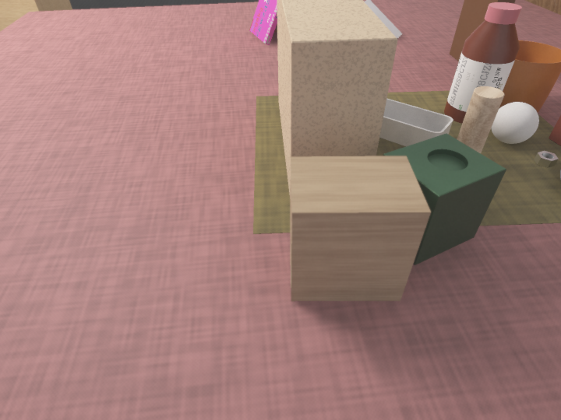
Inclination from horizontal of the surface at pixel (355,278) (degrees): 90 degrees
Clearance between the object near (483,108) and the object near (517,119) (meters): 0.033 m
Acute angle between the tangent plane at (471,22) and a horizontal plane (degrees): 90 degrees
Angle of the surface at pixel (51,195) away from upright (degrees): 90 degrees
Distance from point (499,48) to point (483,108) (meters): 0.095 m
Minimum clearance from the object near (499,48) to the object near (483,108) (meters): 0.063 m
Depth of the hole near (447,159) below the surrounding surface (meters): 0.004 m
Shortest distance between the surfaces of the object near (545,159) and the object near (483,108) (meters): 0.057 m
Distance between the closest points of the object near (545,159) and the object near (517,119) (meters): 0.019 m
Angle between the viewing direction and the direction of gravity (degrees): 48 degrees
